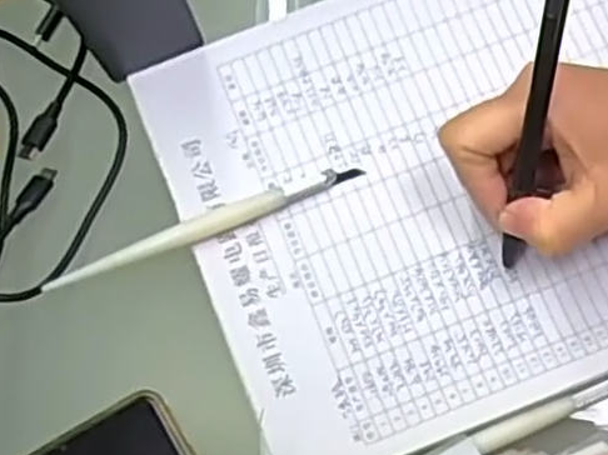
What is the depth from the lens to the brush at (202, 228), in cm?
39.9
